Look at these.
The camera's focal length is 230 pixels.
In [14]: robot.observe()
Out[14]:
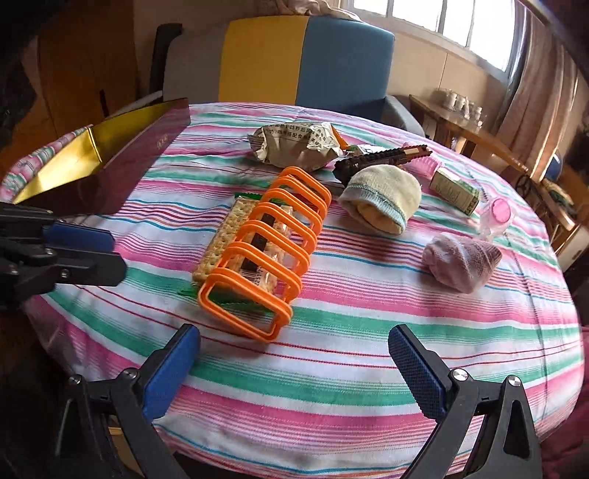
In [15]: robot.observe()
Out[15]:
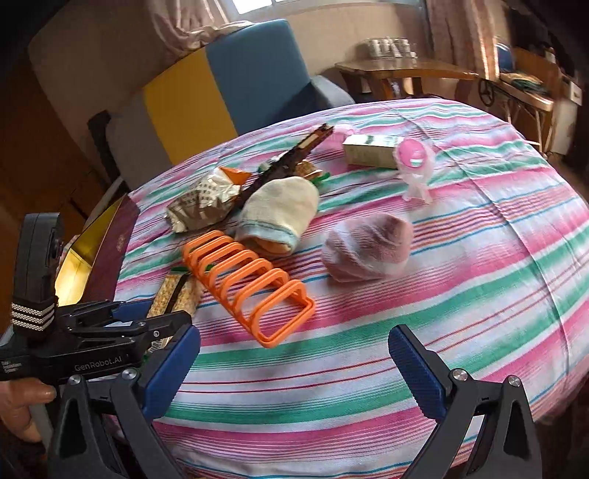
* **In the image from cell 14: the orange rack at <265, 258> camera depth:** 0.118 m
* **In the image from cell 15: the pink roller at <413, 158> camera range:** 0.152 m
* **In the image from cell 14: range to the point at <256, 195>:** 0.204 m
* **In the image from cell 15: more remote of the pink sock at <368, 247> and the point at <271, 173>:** the point at <271, 173>
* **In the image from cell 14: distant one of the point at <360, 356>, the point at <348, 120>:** the point at <348, 120>
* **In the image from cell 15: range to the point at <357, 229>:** 0.142 m
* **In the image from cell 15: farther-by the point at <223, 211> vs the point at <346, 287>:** 0.082 m
